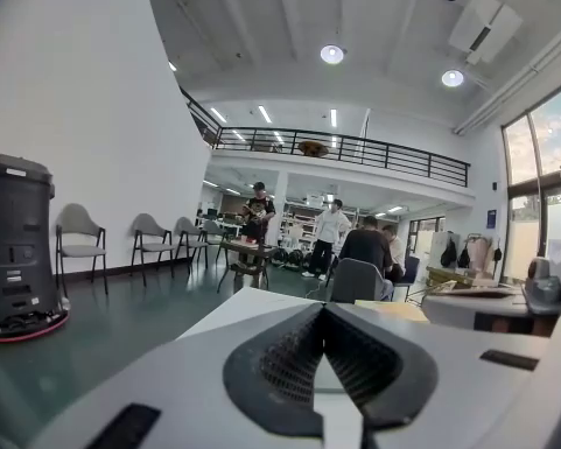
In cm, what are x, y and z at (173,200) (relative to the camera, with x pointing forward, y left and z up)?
(258.1, 165.3, 36.1)

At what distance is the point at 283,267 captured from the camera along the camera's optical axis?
3.751m

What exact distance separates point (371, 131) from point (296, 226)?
350.6 centimetres

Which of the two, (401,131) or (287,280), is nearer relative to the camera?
(287,280)

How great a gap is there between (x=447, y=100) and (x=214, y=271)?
721.8cm

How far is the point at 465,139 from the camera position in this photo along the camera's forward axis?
3042 millimetres

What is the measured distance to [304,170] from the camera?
13.779 feet

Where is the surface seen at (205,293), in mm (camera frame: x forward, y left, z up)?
(2063, 923, -827)

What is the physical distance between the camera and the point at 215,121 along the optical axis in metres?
4.708

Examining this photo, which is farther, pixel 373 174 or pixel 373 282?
pixel 373 174

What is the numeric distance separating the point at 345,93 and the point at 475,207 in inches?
184.75

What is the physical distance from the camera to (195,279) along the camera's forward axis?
241.2 cm

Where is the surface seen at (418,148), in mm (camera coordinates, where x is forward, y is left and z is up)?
(3675, -3711, 2134)

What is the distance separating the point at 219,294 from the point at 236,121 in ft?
24.737

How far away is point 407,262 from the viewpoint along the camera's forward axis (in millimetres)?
2156

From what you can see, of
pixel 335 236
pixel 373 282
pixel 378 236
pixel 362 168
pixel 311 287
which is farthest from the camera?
pixel 362 168

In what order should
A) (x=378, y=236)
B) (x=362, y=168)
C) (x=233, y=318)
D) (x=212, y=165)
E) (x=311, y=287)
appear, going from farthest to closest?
1. (x=212, y=165)
2. (x=362, y=168)
3. (x=311, y=287)
4. (x=378, y=236)
5. (x=233, y=318)

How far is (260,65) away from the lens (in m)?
4.478

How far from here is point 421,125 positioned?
3.627m

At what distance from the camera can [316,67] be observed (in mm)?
4024

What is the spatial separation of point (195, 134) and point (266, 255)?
2277 mm

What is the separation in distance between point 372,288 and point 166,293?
6.957ft

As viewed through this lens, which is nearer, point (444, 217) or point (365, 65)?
point (365, 65)
